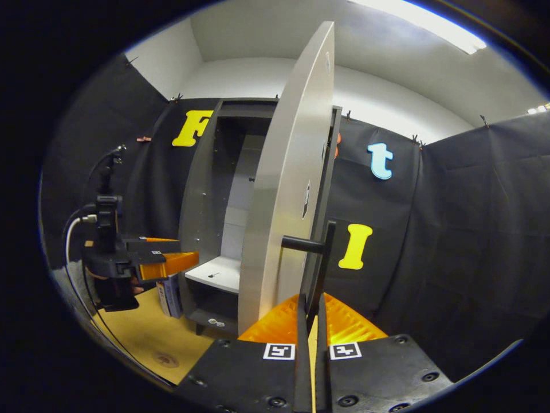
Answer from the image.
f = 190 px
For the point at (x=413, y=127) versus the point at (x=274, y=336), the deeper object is the point at (x=413, y=127).
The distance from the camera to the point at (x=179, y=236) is 0.476 meters.
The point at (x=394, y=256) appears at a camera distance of 0.935 meters.
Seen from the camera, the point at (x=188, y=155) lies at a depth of 0.993 meters.
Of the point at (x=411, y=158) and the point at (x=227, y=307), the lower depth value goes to the point at (x=227, y=307).
